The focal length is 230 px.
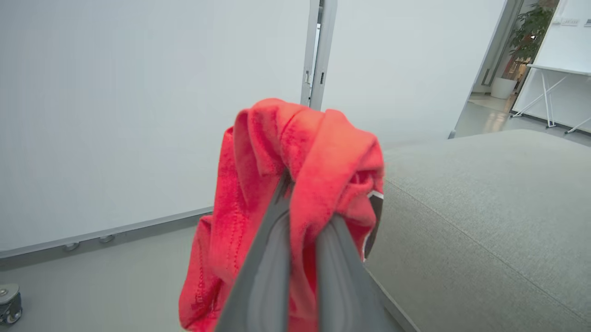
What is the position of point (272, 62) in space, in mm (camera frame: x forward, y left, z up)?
(608, 68, 259)

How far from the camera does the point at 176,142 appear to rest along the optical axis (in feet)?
1.884

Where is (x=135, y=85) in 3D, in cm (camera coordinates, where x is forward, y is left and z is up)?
(47.8, 35.5, 15.9)

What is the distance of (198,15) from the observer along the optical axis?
1.572ft

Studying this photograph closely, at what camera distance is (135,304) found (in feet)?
1.631

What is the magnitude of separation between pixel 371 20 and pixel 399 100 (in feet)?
1.162

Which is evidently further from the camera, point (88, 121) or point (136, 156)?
point (136, 156)

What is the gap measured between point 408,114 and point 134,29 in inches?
39.39

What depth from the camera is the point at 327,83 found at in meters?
0.721

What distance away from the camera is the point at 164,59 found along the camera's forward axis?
0.485m

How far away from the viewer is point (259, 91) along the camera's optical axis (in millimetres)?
625

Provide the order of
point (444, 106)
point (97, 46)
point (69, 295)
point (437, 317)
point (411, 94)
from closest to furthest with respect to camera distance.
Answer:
point (437, 317), point (97, 46), point (69, 295), point (411, 94), point (444, 106)

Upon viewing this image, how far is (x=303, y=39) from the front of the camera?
2.052 feet

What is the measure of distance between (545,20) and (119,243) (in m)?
5.511

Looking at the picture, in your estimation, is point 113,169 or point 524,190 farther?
point 113,169

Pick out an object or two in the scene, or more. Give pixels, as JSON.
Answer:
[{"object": "clothing", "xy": [295, 152]}]

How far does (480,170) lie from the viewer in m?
0.489

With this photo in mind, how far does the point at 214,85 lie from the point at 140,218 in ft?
1.387
